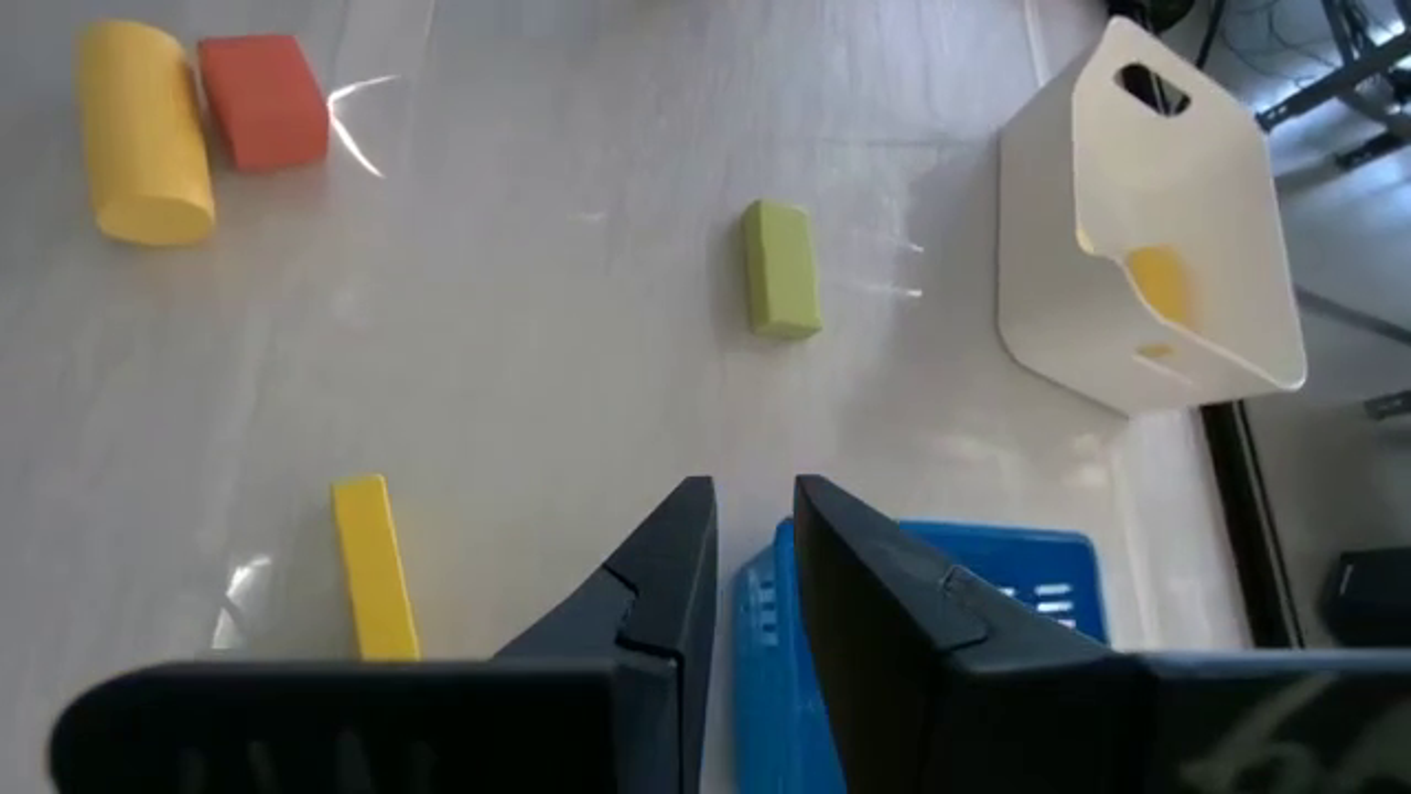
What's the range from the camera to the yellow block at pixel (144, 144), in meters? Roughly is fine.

0.21m

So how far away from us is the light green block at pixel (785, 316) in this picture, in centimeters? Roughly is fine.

31cm

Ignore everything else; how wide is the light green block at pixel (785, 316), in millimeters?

31mm

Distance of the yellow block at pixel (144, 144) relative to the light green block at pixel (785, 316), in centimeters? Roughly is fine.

23cm

